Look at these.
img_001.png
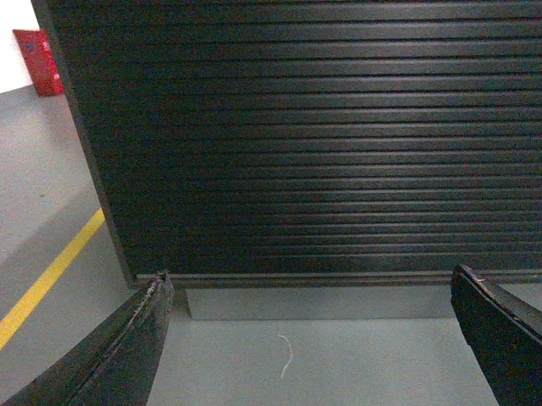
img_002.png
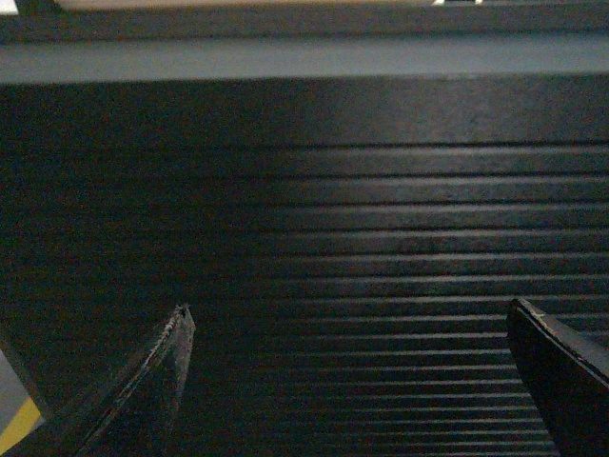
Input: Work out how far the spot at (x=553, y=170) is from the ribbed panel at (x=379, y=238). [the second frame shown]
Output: The segment joining the spot at (x=553, y=170) and the ribbed panel at (x=379, y=238) has a length of 13.6cm.
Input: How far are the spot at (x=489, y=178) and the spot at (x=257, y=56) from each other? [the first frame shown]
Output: The distance from the spot at (x=489, y=178) to the spot at (x=257, y=56) is 41.5cm.
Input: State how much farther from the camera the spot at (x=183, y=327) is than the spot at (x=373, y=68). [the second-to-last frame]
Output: With the spot at (x=373, y=68) set to zero depth, the spot at (x=183, y=327) sits at 27.8cm.
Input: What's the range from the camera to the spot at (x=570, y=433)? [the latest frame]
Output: The distance from the camera to the spot at (x=570, y=433) is 7.8cm.
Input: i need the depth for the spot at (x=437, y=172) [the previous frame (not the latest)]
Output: Relative to the camera, the spot at (x=437, y=172) sits at a depth of 54.8cm.
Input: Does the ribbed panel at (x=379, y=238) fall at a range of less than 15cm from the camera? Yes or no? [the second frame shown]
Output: No
